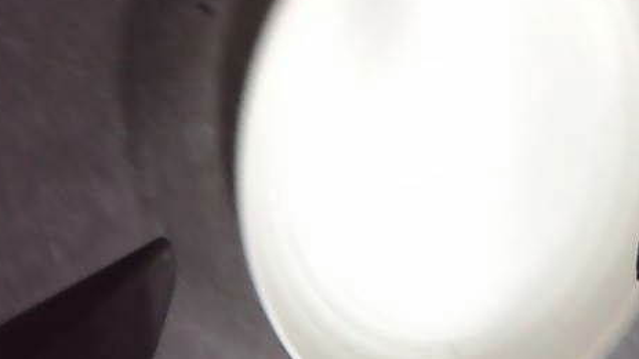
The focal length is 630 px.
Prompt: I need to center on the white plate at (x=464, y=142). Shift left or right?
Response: Right.

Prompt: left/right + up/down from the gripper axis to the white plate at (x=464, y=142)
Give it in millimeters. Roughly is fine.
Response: Right 21 mm / down 30 mm.

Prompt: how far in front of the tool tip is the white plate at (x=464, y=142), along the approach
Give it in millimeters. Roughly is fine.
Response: About 118 mm.

